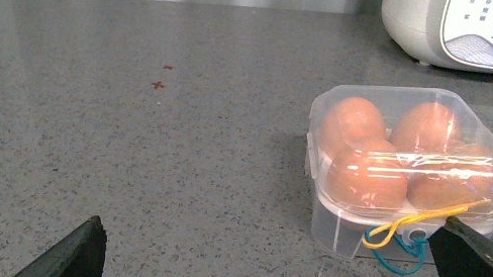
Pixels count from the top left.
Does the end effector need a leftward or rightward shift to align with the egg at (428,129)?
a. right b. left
a.

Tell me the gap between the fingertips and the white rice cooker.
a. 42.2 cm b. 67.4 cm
a.

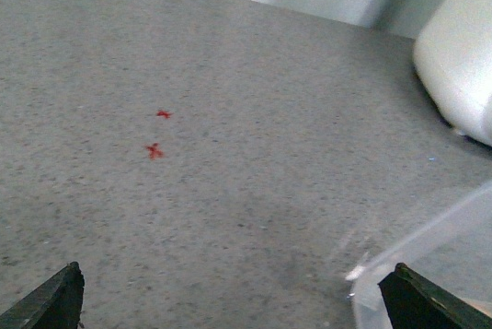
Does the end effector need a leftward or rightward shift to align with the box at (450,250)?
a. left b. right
b.

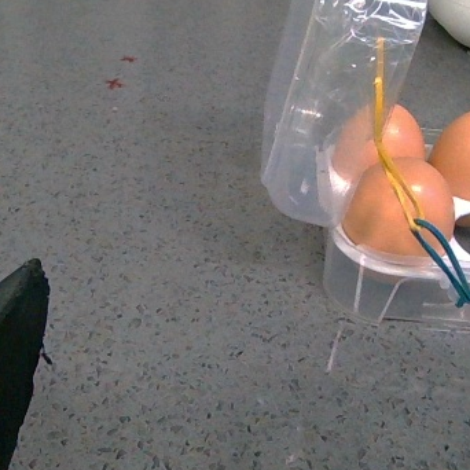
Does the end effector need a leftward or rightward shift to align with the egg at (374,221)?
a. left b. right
b.

